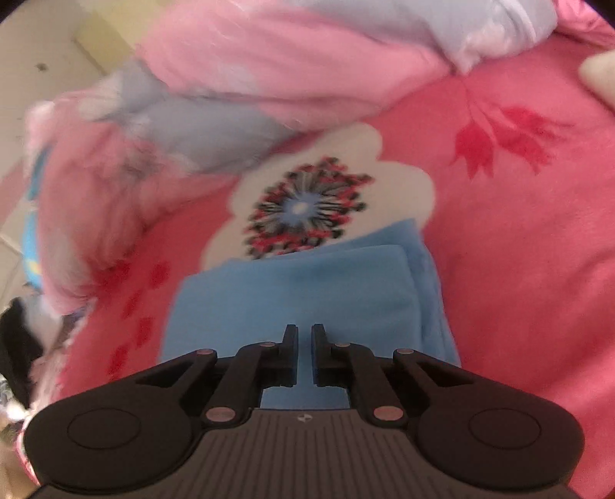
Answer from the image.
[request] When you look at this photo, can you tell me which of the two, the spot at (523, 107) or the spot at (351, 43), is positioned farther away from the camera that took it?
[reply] spot at (351, 43)
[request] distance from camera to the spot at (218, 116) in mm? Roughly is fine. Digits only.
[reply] 269
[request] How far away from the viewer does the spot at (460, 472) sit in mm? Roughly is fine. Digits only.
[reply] 37
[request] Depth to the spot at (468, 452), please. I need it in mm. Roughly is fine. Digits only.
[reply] 41
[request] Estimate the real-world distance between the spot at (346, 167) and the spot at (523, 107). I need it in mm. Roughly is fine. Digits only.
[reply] 185
